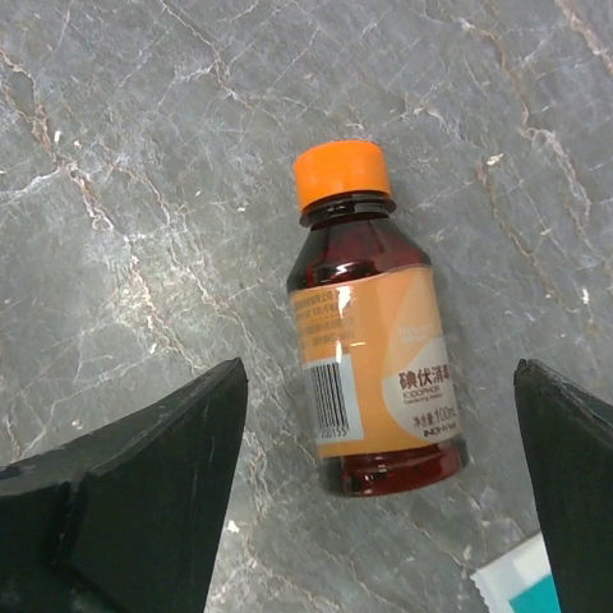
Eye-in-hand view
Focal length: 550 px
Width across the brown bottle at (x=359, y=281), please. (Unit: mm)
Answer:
Approx. 39 mm
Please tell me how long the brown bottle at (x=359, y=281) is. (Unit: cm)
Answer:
Approx. 9.9 cm
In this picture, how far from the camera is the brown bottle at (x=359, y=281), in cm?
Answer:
Approx. 14.8 cm
